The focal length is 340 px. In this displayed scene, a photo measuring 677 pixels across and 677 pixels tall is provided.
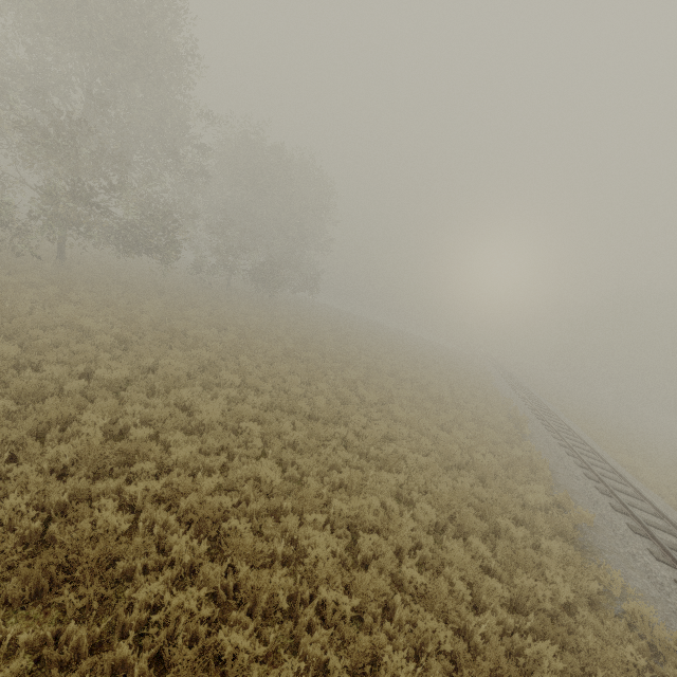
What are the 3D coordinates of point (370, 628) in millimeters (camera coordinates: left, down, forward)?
(-502, 4514, 5262)

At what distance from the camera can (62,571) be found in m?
4.71

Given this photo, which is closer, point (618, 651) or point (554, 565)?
point (618, 651)

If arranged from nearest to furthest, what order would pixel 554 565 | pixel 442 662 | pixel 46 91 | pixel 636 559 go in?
1. pixel 442 662
2. pixel 554 565
3. pixel 636 559
4. pixel 46 91

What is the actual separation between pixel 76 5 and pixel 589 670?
28897 mm

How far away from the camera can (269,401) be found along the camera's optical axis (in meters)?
11.7

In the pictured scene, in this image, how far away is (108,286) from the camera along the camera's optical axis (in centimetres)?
1920

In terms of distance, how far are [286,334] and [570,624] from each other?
1952 cm

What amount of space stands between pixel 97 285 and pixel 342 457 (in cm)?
1780

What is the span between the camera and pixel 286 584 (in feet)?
16.4

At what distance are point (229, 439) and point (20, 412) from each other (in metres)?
4.52

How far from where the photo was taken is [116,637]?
4.19m

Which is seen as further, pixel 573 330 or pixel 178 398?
pixel 573 330

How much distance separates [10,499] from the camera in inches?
190

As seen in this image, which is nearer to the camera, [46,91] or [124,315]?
[124,315]

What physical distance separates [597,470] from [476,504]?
32.0 ft

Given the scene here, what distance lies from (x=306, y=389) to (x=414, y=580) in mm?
8821

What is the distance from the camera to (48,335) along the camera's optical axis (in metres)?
10.7

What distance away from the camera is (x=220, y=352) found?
15.1 metres

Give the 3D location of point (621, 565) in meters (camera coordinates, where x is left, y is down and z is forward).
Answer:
(-7.14, 5.72, 8.54)

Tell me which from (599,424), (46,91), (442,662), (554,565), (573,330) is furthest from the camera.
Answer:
(573,330)
